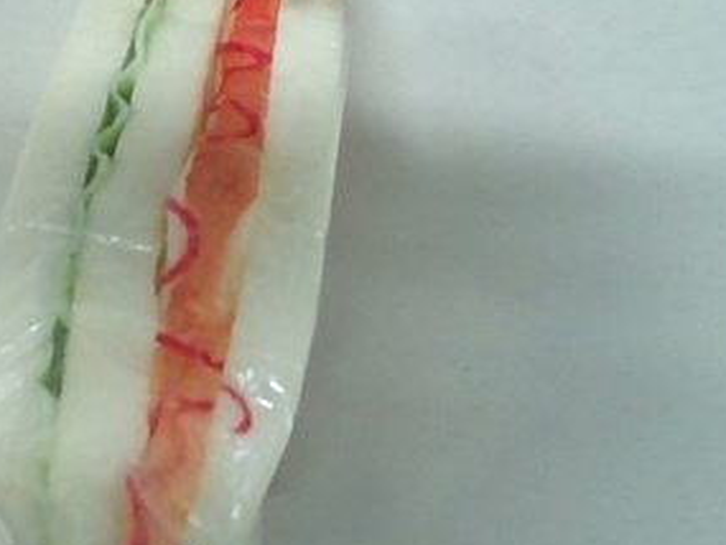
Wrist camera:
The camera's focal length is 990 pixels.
What's the distance to the spot at [622, 194] from the camera position? Reply in plain English. It's roughly 230mm from the lens.
Which object lies further away from the lens, the tray at [648, 133] or the spot at [1, 342]? Reply in plain English. It would be the tray at [648, 133].
What is the true 3D distance from the spot at [212, 3] to the tray at [648, 133]? Reply in plain English. I get 107mm.
Is the sandwich at [161, 311] more remote from the camera than the spot at [212, 3]? Return a boolean. False
The spot at [701, 197] or the spot at [70, 508], which one's closer? Reply in plain English. That's the spot at [70, 508].
Distance between the spot at [701, 197] and the sandwich at [161, 311] please
Reply in plain English. Straight line: 146mm.
Would you say the spot at [416, 146] lies more than 100mm from where the camera is? Return a boolean. True
Estimate the distance between the camera and the spot at [617, 268]. Reply in plain English. Depth: 235mm.
